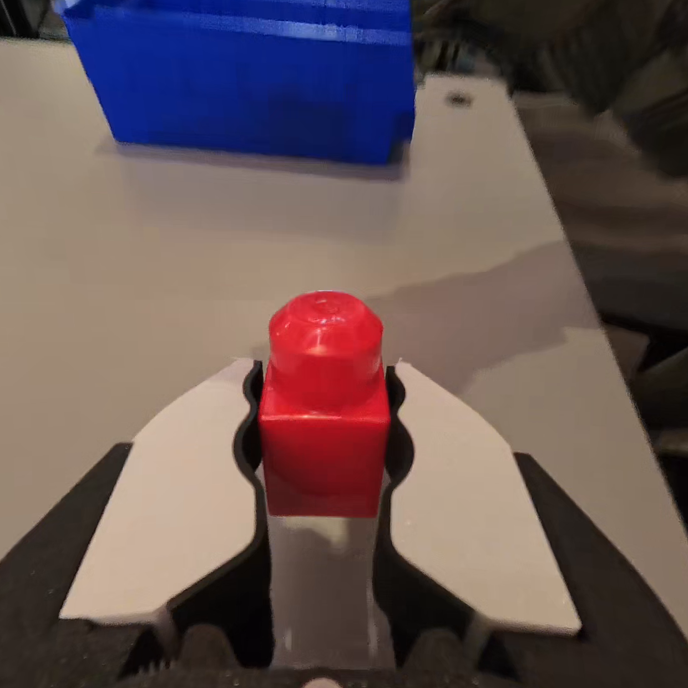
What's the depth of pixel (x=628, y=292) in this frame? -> About 17.0 inches.
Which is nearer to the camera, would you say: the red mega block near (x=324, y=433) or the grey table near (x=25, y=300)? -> The red mega block is the nearer one.
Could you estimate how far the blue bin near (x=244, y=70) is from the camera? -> 15.6 inches or so.
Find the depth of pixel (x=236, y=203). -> Estimated at 15.6 inches.
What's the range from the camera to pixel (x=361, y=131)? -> I'd estimate 16.9 inches.
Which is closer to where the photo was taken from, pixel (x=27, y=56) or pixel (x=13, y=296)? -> Pixel (x=13, y=296) is in front.
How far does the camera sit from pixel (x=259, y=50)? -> It's about 15.1 inches away.
